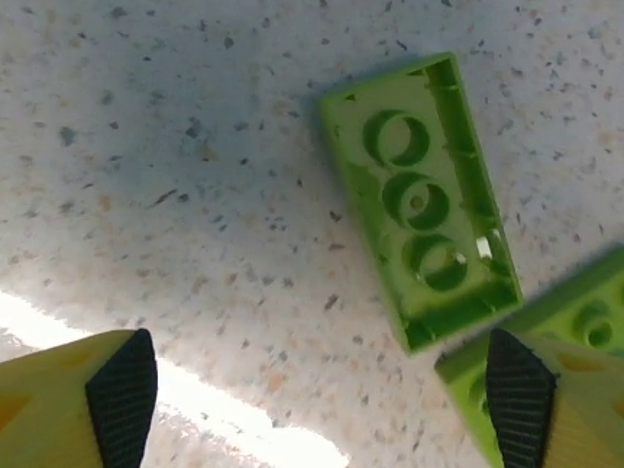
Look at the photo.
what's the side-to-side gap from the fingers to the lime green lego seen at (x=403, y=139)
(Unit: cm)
right: 1.8 centimetres
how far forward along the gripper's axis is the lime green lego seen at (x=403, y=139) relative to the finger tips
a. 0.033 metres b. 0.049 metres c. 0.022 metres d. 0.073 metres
b
